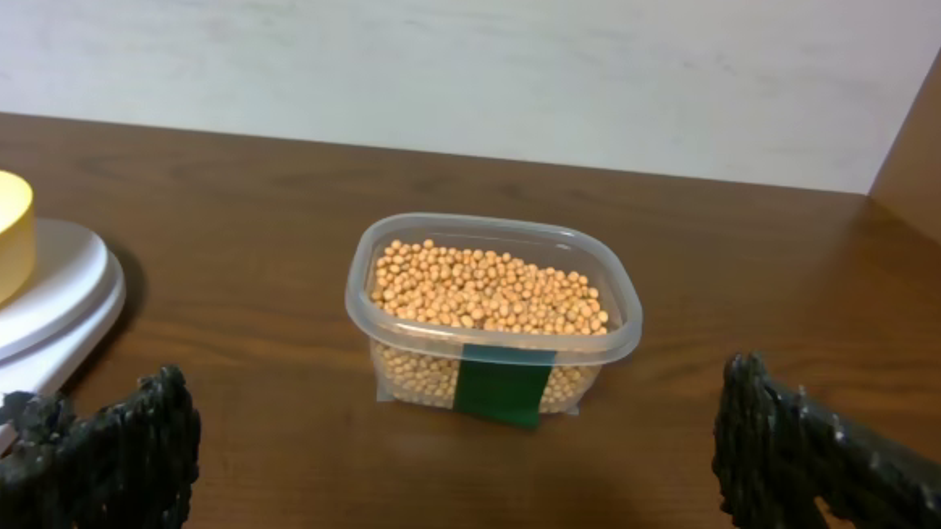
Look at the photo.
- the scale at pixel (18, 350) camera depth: 26.7 cm.
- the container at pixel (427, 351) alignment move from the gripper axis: 1.0 cm to the left, 8.7 cm down.
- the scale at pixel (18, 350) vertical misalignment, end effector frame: 9.4 cm down.
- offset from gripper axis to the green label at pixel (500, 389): 2.8 cm to the right, 11.8 cm down.
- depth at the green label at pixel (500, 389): 27.7 cm.
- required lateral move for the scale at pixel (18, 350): Left.
